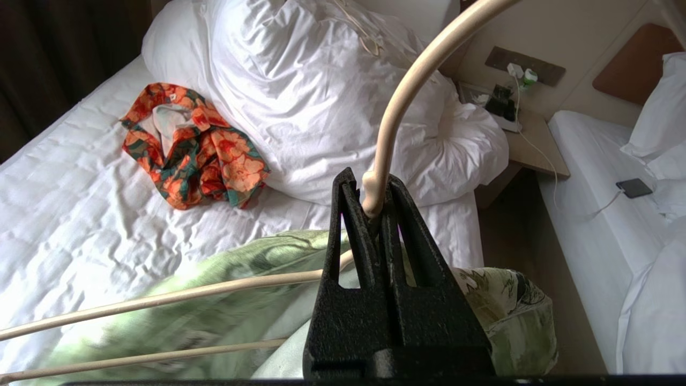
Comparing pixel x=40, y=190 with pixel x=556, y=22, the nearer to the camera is pixel x=40, y=190.
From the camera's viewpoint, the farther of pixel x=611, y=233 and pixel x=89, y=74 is pixel x=89, y=74.
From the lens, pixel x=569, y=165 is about 1.41 m away.
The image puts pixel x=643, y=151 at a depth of 1.38 m.
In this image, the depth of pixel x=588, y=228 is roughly 1.23 m.
